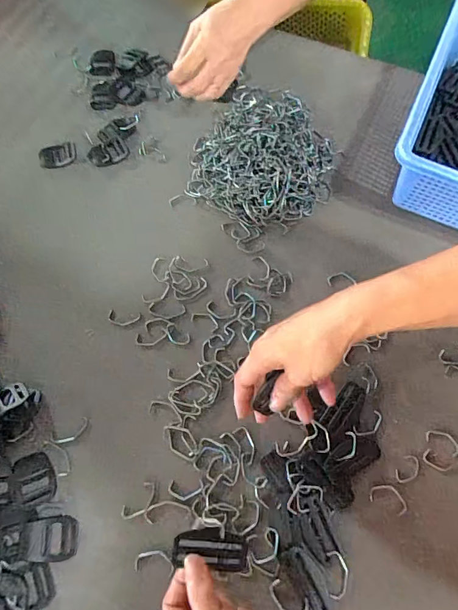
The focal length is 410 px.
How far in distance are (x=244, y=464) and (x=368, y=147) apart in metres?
0.427

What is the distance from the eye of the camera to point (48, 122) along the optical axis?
1.784 feet

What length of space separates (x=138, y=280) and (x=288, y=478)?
0.261 m

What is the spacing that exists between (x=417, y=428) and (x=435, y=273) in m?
0.209

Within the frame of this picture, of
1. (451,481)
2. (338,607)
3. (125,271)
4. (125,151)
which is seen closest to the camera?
(338,607)

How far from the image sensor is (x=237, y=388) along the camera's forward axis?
365mm

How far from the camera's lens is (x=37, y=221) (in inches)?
19.38

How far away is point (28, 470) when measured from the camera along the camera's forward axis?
0.394m

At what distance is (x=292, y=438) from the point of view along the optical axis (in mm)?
403

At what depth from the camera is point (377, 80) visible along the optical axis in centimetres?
57.7

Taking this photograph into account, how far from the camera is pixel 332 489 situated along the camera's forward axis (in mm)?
382

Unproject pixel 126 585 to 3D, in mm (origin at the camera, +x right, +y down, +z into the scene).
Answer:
(-90, 247, 361)

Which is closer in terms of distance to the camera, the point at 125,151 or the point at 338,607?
the point at 338,607

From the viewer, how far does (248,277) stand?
471 mm

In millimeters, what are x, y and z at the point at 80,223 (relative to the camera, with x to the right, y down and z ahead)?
(-182, -100, 504)

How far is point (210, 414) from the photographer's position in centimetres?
41.3

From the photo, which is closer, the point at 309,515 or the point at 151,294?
the point at 309,515

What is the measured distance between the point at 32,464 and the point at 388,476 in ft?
1.121

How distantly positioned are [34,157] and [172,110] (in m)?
0.190

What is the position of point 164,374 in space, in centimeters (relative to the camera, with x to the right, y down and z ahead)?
(-6.8, 7.2, 42.9)

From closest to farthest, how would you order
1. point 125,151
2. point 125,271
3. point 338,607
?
1. point 338,607
2. point 125,271
3. point 125,151

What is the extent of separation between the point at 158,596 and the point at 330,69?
646mm

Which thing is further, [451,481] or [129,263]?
[129,263]
